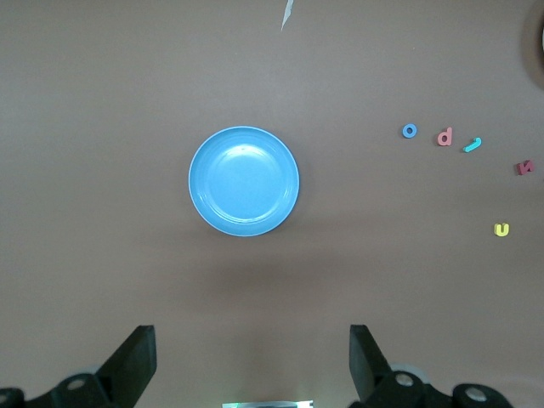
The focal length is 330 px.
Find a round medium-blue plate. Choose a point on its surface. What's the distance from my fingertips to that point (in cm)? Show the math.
Where the fingertips would meet: at (253, 332), depth ≈ 16.4 cm
Round medium-blue plate: at (244, 180), depth ≈ 60.2 cm
Forward = object depth − fingertip depth = 60.2 − 16.4 = 43.8 cm
Right of the fingertips ≈ -4.5 cm
Down from the fingertips ≈ -11.2 cm
Distance = √(forward² + right² + down²) = √(43.8² + (-4.5)² + (-11.2)²) = 45.4 cm
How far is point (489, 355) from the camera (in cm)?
67.8
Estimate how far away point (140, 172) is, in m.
0.60
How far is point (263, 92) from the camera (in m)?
0.58
